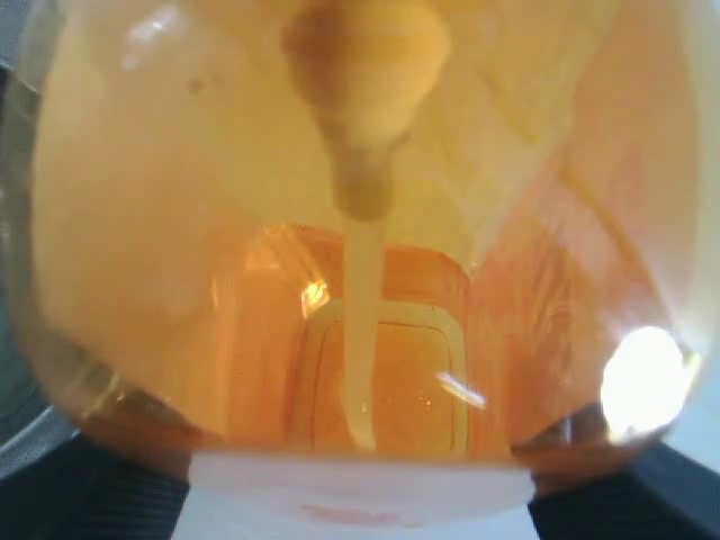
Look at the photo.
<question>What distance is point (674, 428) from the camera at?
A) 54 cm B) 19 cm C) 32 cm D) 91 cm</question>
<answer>C</answer>
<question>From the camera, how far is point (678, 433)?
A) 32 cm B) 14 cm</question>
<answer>A</answer>
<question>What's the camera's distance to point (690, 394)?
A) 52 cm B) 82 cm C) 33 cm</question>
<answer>C</answer>
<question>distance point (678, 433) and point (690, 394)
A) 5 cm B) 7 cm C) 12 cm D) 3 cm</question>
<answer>D</answer>
